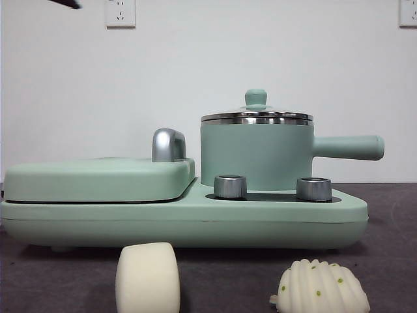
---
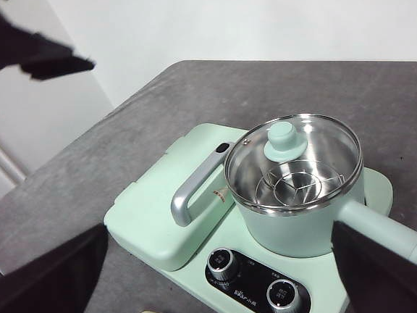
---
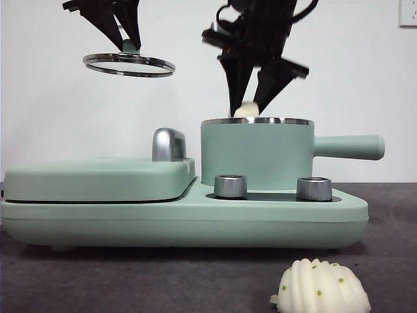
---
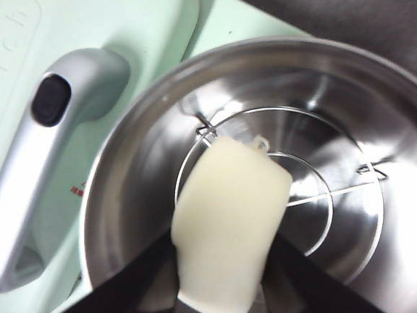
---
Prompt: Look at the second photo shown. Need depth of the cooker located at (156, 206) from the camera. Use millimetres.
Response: 480 mm.

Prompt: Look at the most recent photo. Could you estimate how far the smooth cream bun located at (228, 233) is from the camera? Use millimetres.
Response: 101 mm.

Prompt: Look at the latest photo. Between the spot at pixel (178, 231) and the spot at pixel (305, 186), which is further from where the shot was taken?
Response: The spot at pixel (305, 186).

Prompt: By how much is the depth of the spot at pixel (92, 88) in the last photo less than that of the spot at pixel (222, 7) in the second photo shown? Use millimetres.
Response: 732 mm.

